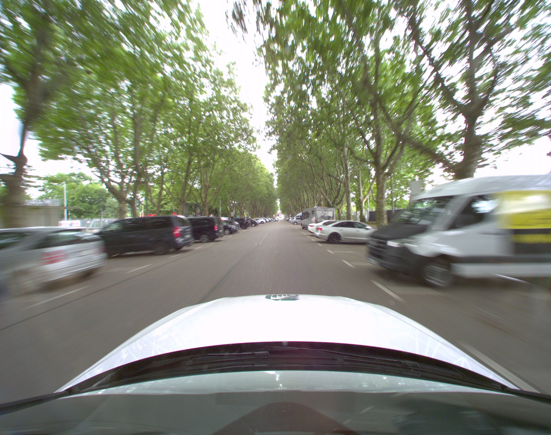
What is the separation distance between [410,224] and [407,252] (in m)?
0.79

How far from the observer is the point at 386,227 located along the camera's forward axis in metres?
5.54

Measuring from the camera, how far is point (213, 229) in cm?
1489

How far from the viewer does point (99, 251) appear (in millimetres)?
6236

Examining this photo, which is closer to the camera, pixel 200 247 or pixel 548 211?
pixel 548 211

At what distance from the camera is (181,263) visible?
25.4 feet

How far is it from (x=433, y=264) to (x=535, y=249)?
2208 mm

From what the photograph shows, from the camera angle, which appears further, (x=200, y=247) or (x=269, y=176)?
(x=269, y=176)

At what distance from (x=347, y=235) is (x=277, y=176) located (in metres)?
41.1

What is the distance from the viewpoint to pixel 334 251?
9359mm

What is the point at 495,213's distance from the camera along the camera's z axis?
15.1ft

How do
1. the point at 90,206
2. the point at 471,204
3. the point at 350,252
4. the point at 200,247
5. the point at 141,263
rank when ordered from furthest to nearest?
the point at 90,206 > the point at 200,247 > the point at 350,252 > the point at 141,263 > the point at 471,204

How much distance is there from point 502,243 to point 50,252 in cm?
1040

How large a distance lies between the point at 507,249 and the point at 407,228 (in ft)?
6.77

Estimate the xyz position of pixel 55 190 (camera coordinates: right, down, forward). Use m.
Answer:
(-17.97, -2.02, 16.53)

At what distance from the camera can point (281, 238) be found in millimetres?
15601

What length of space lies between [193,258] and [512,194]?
387 inches

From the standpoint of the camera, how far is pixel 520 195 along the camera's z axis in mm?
4653

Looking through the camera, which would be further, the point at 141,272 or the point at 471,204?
the point at 141,272

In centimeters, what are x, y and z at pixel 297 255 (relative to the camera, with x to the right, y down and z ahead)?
(71, 156, 831)

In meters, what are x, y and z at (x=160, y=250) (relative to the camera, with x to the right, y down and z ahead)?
(-5.71, 1.61, 9.91)

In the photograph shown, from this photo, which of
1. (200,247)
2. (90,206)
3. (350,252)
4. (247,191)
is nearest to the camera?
(350,252)

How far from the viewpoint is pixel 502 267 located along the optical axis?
4578 millimetres
